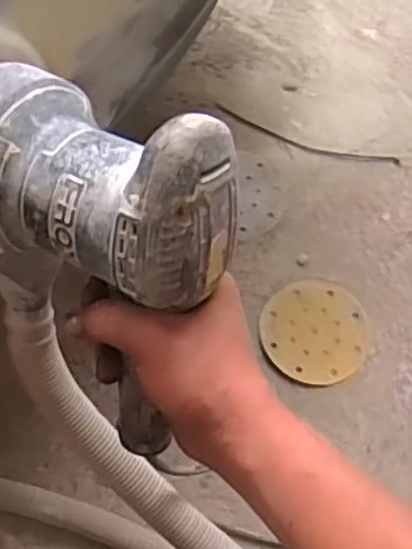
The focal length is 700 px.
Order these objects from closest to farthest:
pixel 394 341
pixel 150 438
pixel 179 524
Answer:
pixel 150 438 < pixel 179 524 < pixel 394 341

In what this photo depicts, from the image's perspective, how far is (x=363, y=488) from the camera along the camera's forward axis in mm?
350

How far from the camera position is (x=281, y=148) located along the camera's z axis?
1045mm

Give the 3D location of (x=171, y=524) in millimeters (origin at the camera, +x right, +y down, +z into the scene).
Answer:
(-27, 195, 533)

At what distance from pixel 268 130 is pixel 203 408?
30.20 inches

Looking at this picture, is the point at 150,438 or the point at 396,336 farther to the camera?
the point at 396,336

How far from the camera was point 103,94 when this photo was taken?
1.906ft

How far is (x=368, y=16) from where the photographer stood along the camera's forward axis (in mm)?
1167

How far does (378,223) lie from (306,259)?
0.126 metres

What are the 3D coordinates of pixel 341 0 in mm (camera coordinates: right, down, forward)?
(223, -447, 1178)

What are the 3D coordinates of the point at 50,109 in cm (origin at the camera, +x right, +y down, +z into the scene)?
(-8.4, -8.9, 38.8)

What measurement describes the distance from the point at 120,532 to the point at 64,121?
562 millimetres

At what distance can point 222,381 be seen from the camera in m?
0.372

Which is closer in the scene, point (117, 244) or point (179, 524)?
point (117, 244)

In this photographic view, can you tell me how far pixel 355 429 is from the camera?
2.836 feet

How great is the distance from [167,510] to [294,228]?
21.53 inches

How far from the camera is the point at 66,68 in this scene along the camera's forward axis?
505mm

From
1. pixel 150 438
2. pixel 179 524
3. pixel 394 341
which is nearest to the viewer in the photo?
pixel 150 438

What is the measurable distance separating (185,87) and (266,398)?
809 millimetres

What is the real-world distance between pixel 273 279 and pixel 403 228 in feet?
0.660

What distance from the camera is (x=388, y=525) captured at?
13.23 inches

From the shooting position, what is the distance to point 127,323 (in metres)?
0.378

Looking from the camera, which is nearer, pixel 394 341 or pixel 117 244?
pixel 117 244
